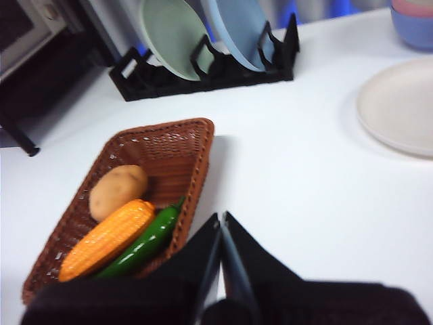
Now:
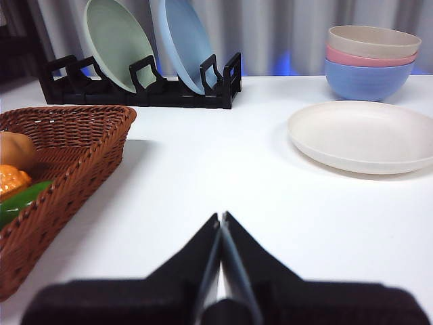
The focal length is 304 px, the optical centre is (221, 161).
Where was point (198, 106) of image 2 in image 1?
[259, 82]
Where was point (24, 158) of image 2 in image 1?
[141, 185]
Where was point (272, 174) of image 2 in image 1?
[346, 164]
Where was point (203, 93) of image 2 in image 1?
[263, 70]
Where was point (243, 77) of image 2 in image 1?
[300, 29]
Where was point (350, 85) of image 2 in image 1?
[421, 35]
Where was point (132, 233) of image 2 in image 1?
hidden
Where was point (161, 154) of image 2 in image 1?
[239, 150]
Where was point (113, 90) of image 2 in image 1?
[178, 79]
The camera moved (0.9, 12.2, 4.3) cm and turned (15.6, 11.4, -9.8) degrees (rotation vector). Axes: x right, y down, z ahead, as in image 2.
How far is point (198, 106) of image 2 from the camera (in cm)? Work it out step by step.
Match in image 1: (259, 82)
Lens distortion: small
With the camera's turn undone = (259, 82) rotated by (-15.6, -11.4, 9.8) degrees = (203, 169)
Shift in y = 169 − 106 = 63 px
Pixels from centre = 169 − 161 = 8 px
Depth = (focal length × move down − pixels from centre × move ahead) / shift = (304 × 12.2 − 8 × 4.3) / 63 = (3708.8 − 34.4) / 63 = 3674.4 / 63 = 58.3 cm
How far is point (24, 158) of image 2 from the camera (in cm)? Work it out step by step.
Match in image 1: (141, 185)
Lens distortion: small
With the camera's turn undone = (141, 185) rotated by (-15.6, -11.4, 9.8) degrees = (54, 256)
Shift in y = 256 − 158 = 98 px
Pixels from centre = 256 − 161 = 95 px
Depth = (focal length × move down − pixels from centre × move ahead) / shift = (304 × 12.2 − 95 × 4.3) / 98 = (3708.8 − 408.5) / 98 = 3300.3 / 98 = 33.7 cm
